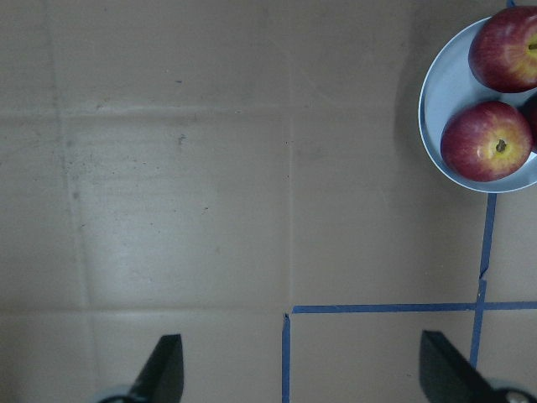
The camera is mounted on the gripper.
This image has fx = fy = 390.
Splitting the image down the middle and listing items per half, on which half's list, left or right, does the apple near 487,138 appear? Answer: right
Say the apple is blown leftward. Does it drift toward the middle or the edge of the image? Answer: the middle
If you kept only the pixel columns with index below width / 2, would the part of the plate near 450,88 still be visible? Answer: no
